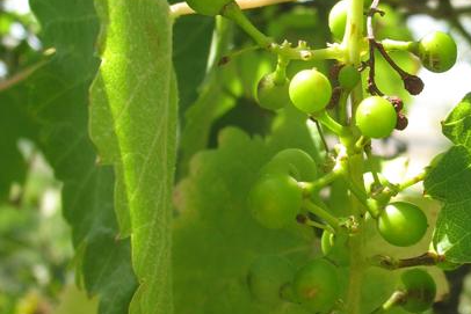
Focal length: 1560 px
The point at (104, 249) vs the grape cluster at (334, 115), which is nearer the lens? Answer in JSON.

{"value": "grape cluster at (334, 115)"}

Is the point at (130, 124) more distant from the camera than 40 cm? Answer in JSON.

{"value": false}

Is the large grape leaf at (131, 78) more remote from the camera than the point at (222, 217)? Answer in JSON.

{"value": false}

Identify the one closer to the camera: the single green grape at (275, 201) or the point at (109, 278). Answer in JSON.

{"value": "single green grape at (275, 201)"}

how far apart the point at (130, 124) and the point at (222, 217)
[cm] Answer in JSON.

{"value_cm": 8.4}

